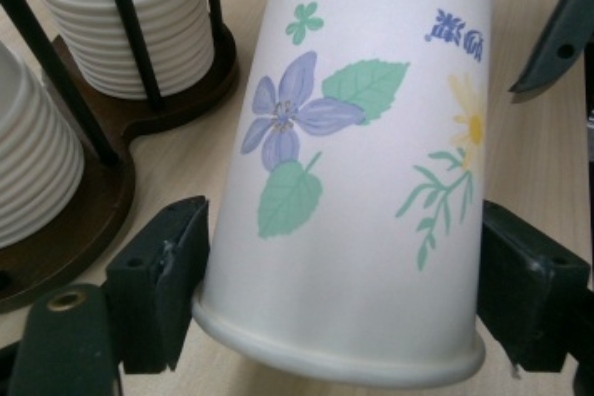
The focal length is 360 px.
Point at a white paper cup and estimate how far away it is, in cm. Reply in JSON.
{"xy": [336, 294], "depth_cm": 5.3}
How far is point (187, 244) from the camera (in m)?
0.076
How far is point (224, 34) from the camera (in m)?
0.218
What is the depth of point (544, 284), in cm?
5.8
